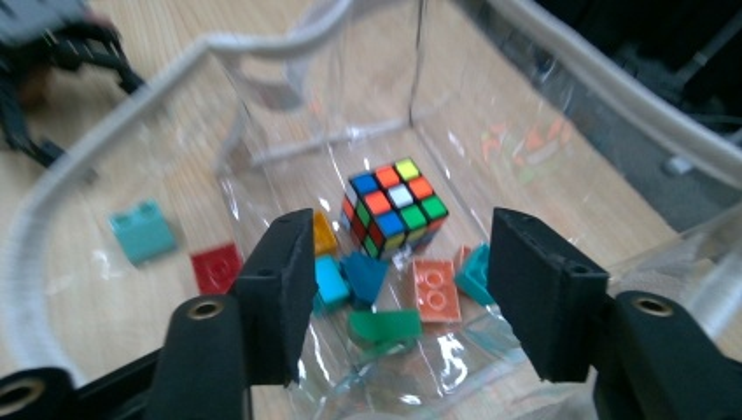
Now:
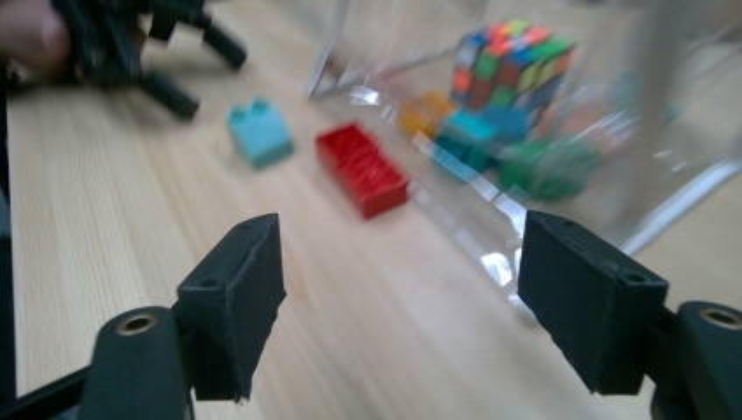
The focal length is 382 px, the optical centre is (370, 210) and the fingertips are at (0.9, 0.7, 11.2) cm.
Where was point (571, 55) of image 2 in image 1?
[440, 223]
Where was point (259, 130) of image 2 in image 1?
[142, 233]
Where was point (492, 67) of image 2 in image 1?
[367, 219]
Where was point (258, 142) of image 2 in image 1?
[139, 244]
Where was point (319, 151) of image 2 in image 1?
[194, 266]
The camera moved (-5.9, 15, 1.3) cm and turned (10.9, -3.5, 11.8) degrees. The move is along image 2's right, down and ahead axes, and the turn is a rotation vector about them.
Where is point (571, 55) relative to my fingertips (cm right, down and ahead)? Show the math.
In image 1: (440, 223)
Lens distortion: small
Corrected for the turn = (440, 223) rotated by (-10.9, 3.5, -11.8) degrees = (475, 280)
Parallax in y = 280 - 55 = 225 px
Pixels from centre = 280 - 210 = 70 px
Depth = (focal length * move down - pixels from centre * move ahead) / parallax = (382 * 15 - 70 * 1.3) / 225 = (5730 - 91) / 225 = 5639 / 225 = 25.1 cm
Right of the camera = (x - centre x) * depth / focal length = (571 - 370) * 25.1 / 382 = 13.2 cm
Down from the camera = (y - centre y) * depth / focal length = (55 - 210) * 25.1 / 382 = -10.2 cm
From the fingertips = (right, down, depth) - fingertips = (13.2, -10.2, 25.1) - (0.9, 0.7, 11.2) = (12.3, -10.9, 13.9) cm
Is that point where the fingertips would close? no
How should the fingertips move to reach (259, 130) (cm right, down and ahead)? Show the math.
In image 1: (142, 233)
Lens distortion: small
Corrected for the turn = (142, 233) rotated by (-10.9, 3.5, -11.8) degrees = (181, 350)
Parallax in y = 350 - 130 = 220 px
Pixels from centre = 350 - 210 = 140 px
Depth = (focal length * move down - pixels from centre * move ahead) / parallax = (382 * 15 - 140 * 1.3) / 220 = (5730 - 182) / 220 = 5548 / 220 = 25.2 cm
Right of the camera = (x - centre x) * depth / focal length = (259 - 370) * 25.2 / 382 = -7.3 cm
Down from the camera = (y - centre y) * depth / focal length = (130 - 210) * 25.2 / 382 = -5.3 cm
From the fingertips = (right, down, depth) - fingertips = (-7.3, -5.3, 25.2) - (0.9, 0.7, 11.2) = (-8.2, -6.0, 14.0) cm
Is that point where the fingertips would close? no
